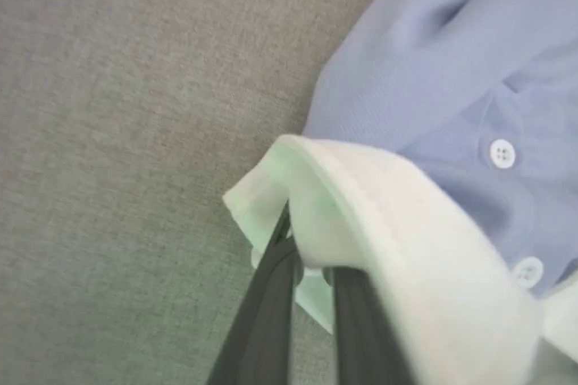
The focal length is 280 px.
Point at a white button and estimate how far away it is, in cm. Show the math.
Position in the image: (503, 154)
Endpoints: (503, 139), (503, 168)
Size in pixels = 168 - 139 = 29 px
Actual size ≈ 1.4 cm
Distance from the camera = focal length × actual size / size in pixels = 280 × 1.4 / 29 = 13.5 cm
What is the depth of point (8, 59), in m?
0.105
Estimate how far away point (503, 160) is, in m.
0.131
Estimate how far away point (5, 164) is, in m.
0.101
